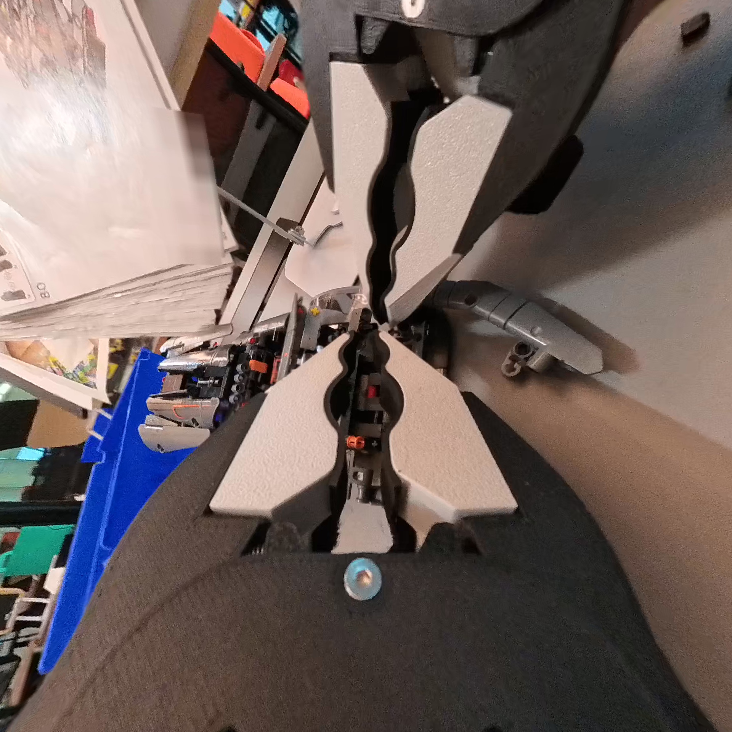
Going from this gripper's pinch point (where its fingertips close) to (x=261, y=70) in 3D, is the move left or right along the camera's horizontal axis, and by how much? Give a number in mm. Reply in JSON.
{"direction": "left", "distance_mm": 446}

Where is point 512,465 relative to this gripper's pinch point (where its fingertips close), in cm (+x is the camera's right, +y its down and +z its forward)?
(3.4, 3.9, -8.0)

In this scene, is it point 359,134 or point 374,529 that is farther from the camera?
point 374,529

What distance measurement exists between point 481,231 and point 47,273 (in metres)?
0.257

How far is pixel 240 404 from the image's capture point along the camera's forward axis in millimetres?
229

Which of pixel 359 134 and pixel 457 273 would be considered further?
pixel 457 273

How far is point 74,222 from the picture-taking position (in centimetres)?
17.6

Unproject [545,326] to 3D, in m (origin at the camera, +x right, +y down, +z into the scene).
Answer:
(0.071, -0.016, 0.122)

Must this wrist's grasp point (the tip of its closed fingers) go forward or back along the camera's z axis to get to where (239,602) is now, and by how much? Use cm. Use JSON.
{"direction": "back", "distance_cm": 10.5}

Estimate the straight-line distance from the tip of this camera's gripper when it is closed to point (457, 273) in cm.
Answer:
7.7

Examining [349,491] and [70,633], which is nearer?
[349,491]

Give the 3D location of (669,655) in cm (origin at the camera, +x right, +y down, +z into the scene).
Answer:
(8.8, 8.4, 8.9)

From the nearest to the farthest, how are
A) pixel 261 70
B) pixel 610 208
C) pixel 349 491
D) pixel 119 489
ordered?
pixel 610 208 → pixel 349 491 → pixel 119 489 → pixel 261 70

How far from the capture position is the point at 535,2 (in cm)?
6.2

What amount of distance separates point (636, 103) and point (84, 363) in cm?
35.8

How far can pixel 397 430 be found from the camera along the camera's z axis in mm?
81

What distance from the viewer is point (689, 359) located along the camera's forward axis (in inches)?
4.05

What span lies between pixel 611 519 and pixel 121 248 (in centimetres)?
26.6

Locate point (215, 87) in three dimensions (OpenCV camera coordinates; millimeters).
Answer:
(-451, -835, 920)

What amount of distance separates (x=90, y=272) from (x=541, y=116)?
24.2 centimetres

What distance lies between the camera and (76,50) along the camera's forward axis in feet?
0.442

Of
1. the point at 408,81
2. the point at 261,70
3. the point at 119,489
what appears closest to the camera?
the point at 408,81

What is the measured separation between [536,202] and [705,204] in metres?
0.062

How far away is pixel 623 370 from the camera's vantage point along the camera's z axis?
11.5 cm

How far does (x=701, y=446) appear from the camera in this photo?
0.096 meters

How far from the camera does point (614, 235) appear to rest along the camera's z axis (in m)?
0.129

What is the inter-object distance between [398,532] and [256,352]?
0.169 metres
